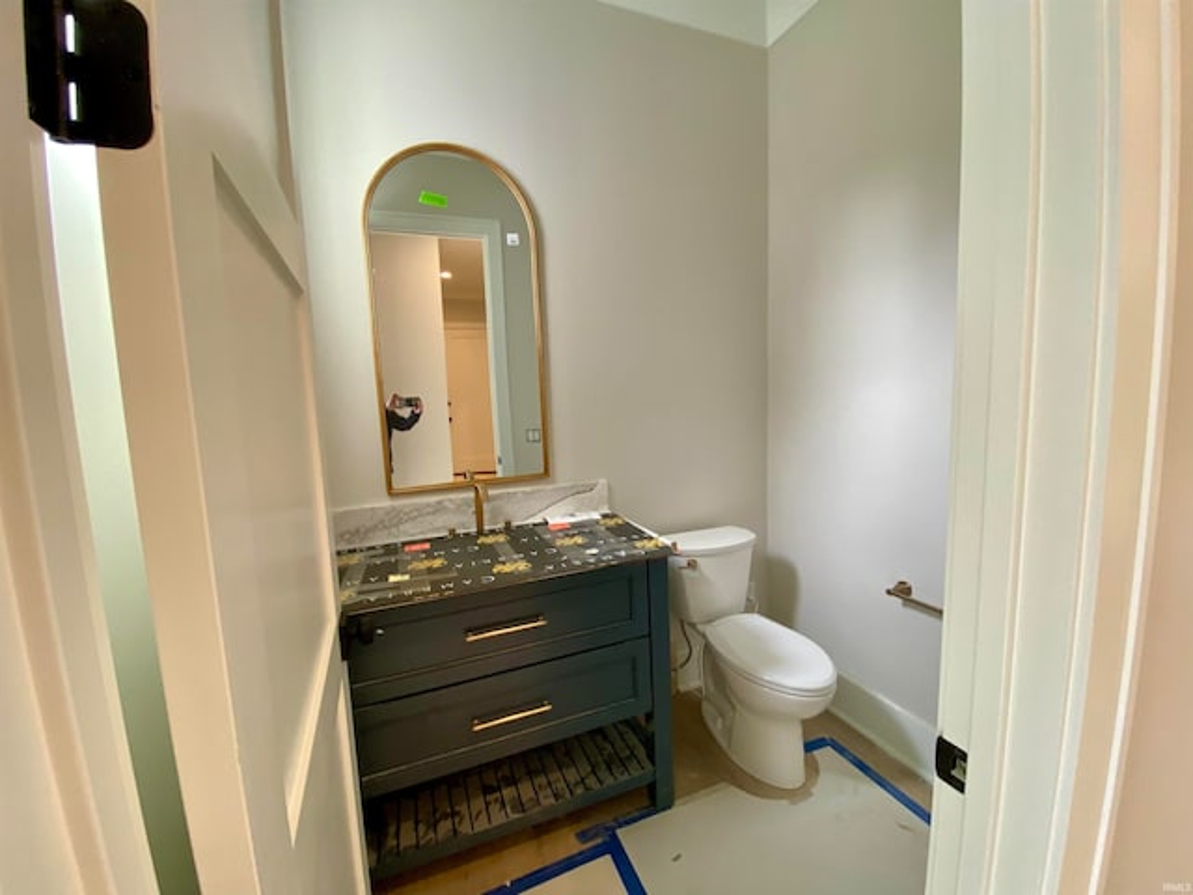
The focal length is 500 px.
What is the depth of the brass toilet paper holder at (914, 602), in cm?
164.8
